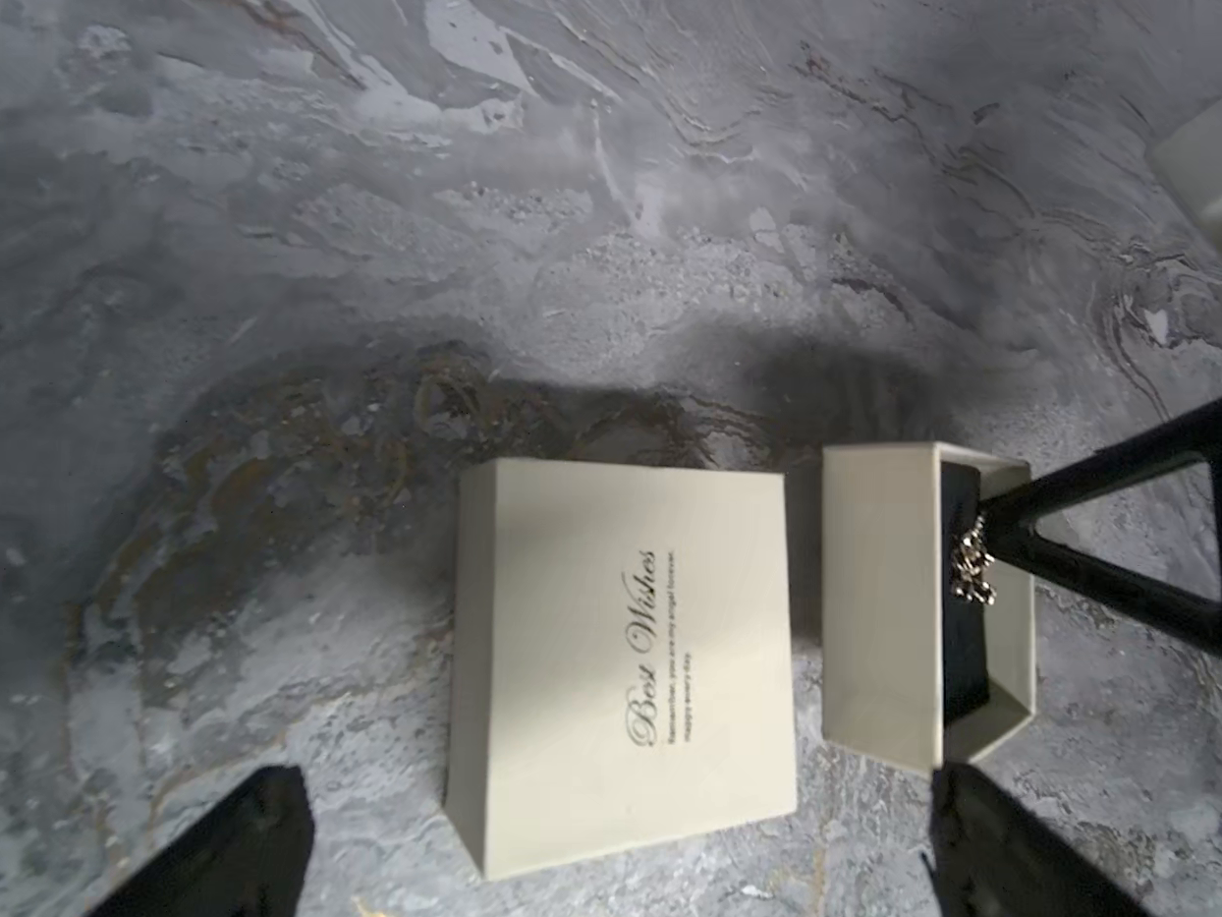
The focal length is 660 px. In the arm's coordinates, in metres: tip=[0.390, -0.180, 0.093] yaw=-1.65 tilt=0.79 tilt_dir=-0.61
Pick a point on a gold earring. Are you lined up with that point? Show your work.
Gold earring: at (972, 565)
Going straight down, the gripper lands at: (522, 736)
Offset right in the picture ≈ 0.156 m
Offset up in the picture ≈ 0.032 m
Picture right, in the arm's axes = (cos(yaw), sin(yaw)) = (cos(-1.65), sin(-1.65)) = (-0.079, -0.997)
Picture up, in the arm's axes = (-sin(yaw), cos(yaw)) = (0.997, -0.079)
Move = offset right * picture right + offset up * picture up = 0.156 * (-0.079, -0.997) + 0.032 * (0.997, -0.079) = (0.020, -0.158) m
New position = tip + move = (0.390, -0.180) + (0.020, -0.158) = (0.410, -0.338) m
Length of the move = sqrt(0.020^2 + (-0.158)^2) = 0.159 m
Lined up (within 0.02 m)? 0.159 >= 0.02, so no
